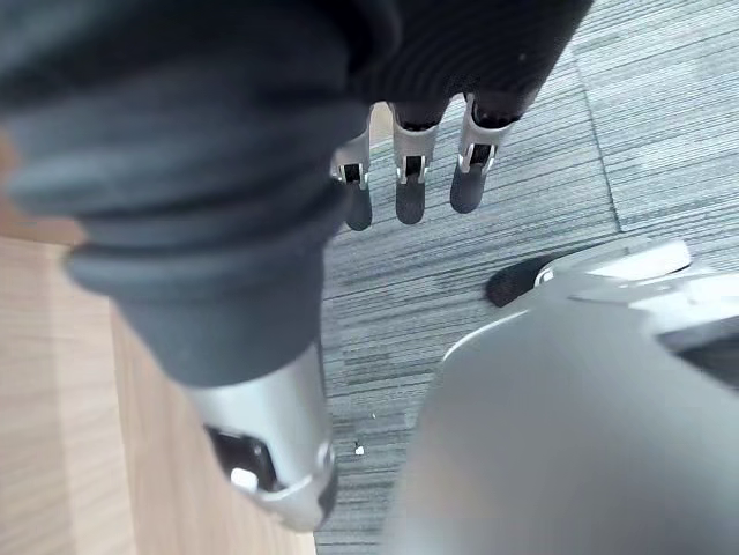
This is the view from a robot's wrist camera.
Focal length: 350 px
Find the real distance, not the image one, between pixel (113, 236) and the carpet at (450, 272). Answer in meters. Answer: 0.574 meters
Looking at this photo, is pixel (319, 393) or the carpet at (450, 272) farther from where the picture was taken? Answer: The carpet at (450, 272)
how far away is pixel (484, 360) from the camera in this shot
Answer in meters. Answer: 0.096 meters
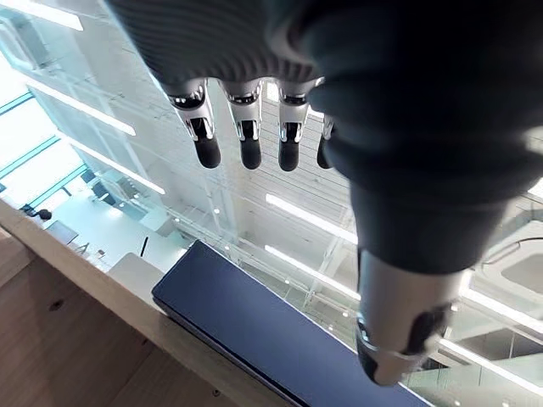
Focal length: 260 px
Find the real distance, not the image one, between pixel (374, 39) and pixel (441, 290). Answer in meters. Answer: 0.051 meters
Looking at this photo, is pixel (441, 290) or pixel (155, 79) farther from where the picture was taken? Answer: Pixel (155, 79)
how far away is pixel (76, 257) from the camera in this shot
Answer in meters. Answer: 0.197 meters
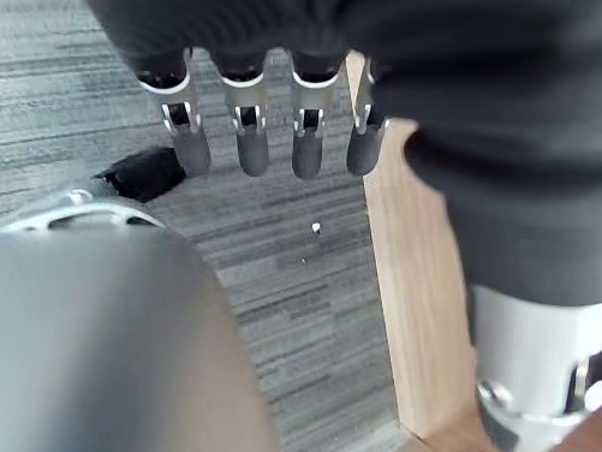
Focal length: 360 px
Find the real distance, not the image one, between pixel (149, 444) and pixel (441, 138). Answer in meters. Answer: 0.078 meters
Looking at this photo, is the grey carpet at (18, 81) or pixel (149, 444) farther from where the picture was taken? Answer: The grey carpet at (18, 81)
how far away is pixel (232, 421) from the camera in this shot
Answer in meters. Answer: 0.091 meters
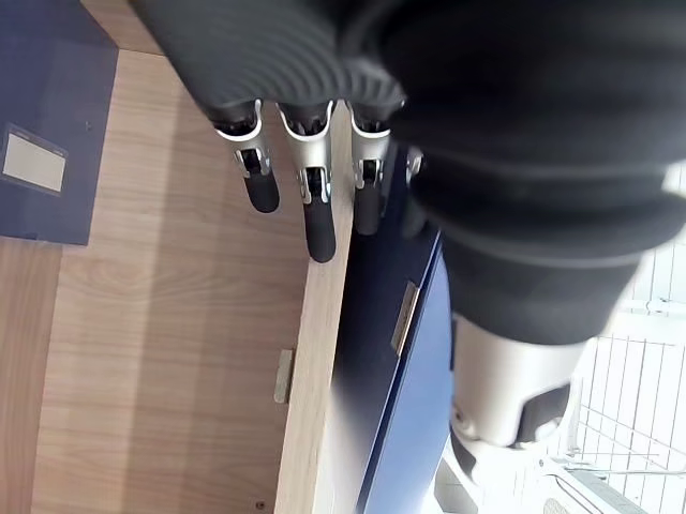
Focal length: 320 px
Find the real distance, not the image one, between the pale label at (33, 162) and pixel (225, 466). Answer in meters. Answer: 0.445 meters
Looking at this photo, is the pale label at (33, 162) or pixel (318, 150) farther from where the picture was taken? Answer: The pale label at (33, 162)
how far away is pixel (429, 168) from the camera in this shot
Answer in meters. Answer: 0.062 meters
